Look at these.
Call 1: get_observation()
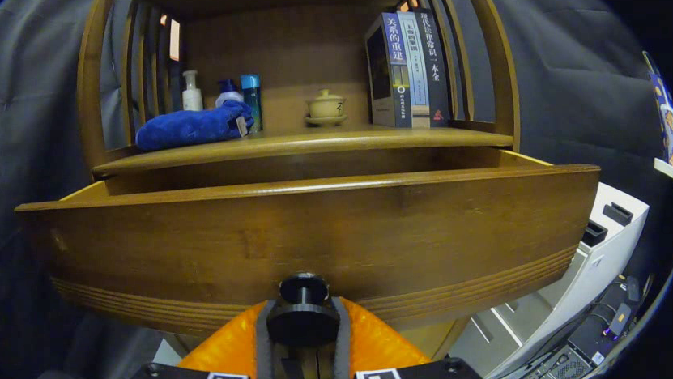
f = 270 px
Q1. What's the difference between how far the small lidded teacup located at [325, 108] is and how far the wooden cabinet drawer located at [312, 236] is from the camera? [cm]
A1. 39.9

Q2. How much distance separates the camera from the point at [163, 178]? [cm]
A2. 35.5

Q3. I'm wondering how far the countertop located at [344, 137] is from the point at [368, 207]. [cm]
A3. 15.9

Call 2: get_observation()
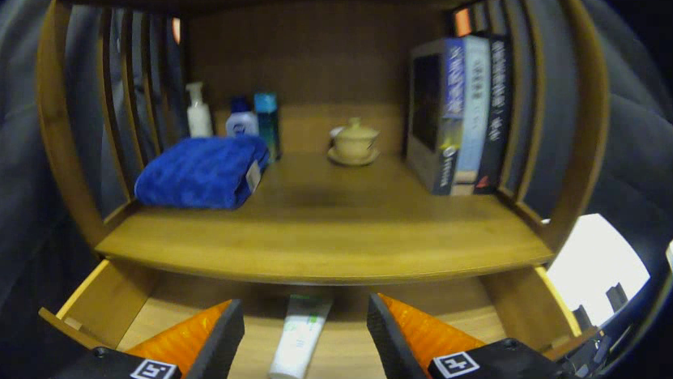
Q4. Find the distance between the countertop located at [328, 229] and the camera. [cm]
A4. 30.4

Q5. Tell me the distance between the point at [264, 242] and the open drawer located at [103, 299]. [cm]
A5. 24.5

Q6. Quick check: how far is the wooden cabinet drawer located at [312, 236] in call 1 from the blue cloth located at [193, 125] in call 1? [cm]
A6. 34.2

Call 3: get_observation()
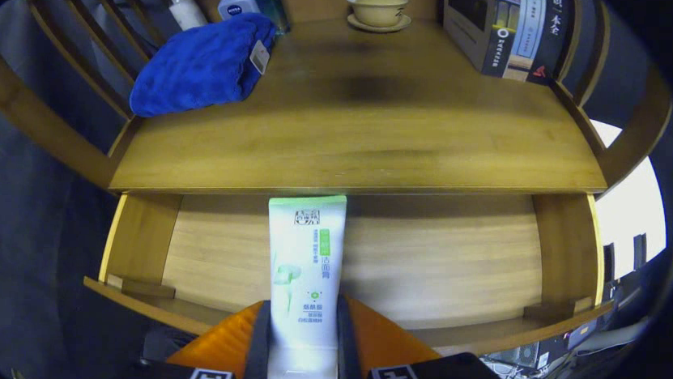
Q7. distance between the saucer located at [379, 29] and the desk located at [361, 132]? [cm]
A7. 23.5

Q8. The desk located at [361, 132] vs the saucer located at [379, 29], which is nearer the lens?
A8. desk

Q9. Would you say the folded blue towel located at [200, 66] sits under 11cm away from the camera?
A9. No

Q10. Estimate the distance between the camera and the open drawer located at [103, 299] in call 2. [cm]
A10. 21.0

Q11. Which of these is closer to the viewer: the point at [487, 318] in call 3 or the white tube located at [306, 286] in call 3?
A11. white tube located at [306, 286] in call 3

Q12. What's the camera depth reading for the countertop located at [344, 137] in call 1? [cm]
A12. 29.3

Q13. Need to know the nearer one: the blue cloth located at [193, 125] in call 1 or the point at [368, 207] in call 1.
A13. point at [368, 207] in call 1

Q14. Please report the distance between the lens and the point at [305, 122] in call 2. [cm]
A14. 56.0

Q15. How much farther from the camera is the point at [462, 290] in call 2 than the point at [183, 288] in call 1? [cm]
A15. 20.2

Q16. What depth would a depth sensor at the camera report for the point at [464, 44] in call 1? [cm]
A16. 36.4

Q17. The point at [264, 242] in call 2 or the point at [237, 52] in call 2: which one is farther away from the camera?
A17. point at [237, 52] in call 2

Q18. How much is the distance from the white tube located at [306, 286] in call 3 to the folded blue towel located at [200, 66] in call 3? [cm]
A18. 29.4

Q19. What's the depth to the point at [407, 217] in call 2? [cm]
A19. 33.2

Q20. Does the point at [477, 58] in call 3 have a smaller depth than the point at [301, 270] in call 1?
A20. No

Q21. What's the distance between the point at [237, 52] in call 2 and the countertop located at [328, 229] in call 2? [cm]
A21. 48.1

